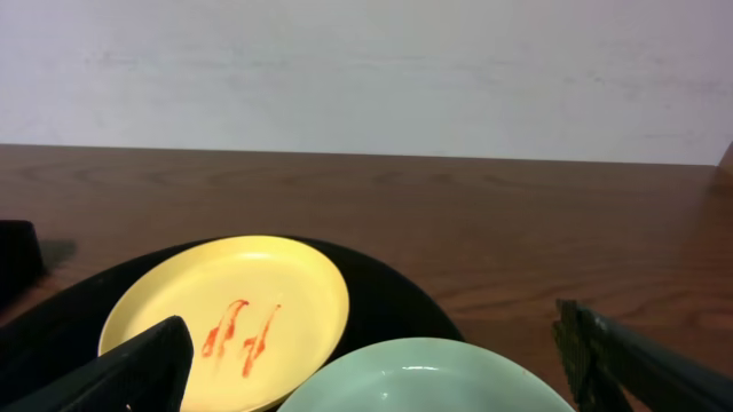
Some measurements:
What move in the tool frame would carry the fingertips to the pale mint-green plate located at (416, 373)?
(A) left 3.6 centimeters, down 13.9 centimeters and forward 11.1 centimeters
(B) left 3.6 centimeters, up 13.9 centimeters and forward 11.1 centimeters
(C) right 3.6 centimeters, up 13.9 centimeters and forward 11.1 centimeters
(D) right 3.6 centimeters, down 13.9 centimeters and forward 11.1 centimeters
(D)

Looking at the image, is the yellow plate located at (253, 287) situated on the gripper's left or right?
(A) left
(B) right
(A)

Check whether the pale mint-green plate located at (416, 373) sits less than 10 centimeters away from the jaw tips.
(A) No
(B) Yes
(A)

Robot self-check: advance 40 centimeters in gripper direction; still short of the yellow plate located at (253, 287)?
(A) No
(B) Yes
(A)

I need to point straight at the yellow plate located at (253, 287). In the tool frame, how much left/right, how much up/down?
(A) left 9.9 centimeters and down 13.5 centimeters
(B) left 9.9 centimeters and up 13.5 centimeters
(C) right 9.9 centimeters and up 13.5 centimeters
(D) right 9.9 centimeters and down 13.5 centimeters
(A)

